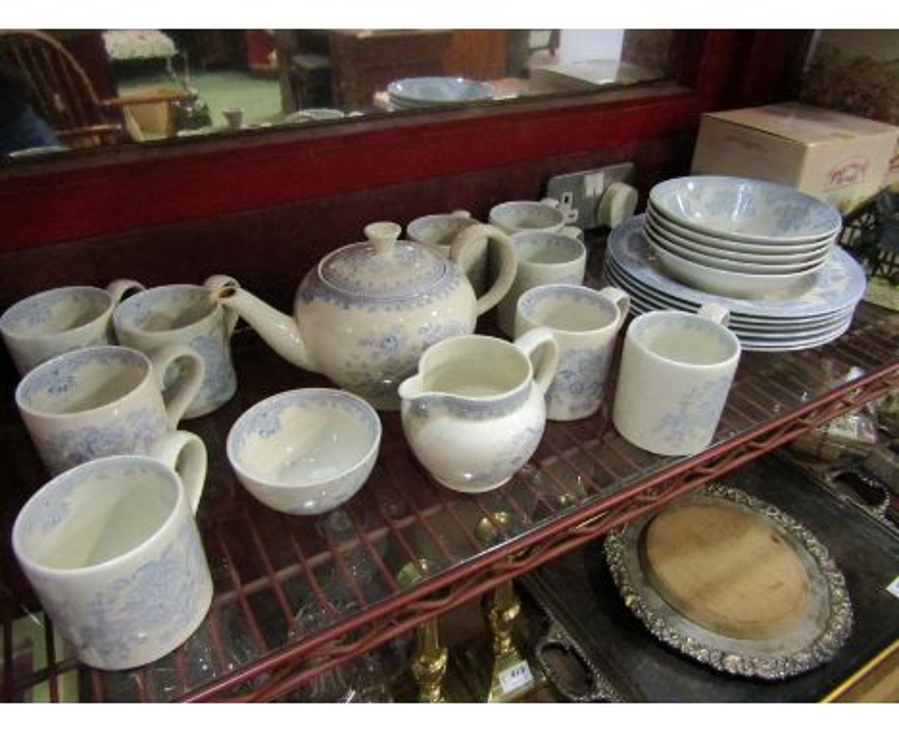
### What is the distance between the camera and the stacked plate near (748, 318) (meters)? Just the number.
0.896

### What's the overall length of the silver tray near (732, 650) (meters)? Just the number.
0.268

### I'd like the real length of the stacked plate near (748, 318), please. [meters] Just the number.
0.246

### What is the longest dimension of the round plate near (805, 304) (meters)? Just the number.
0.258

